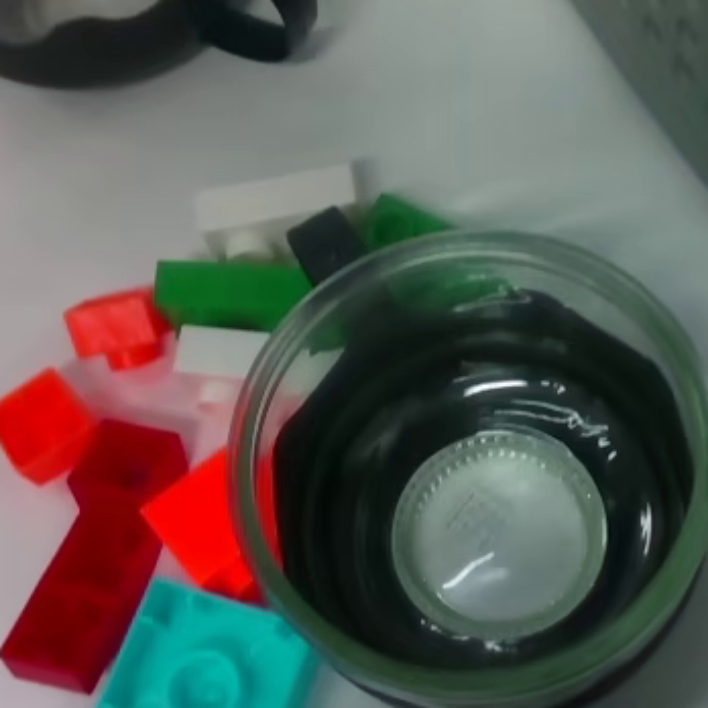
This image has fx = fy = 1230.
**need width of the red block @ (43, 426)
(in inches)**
0.6

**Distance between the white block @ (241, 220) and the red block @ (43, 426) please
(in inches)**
2.1

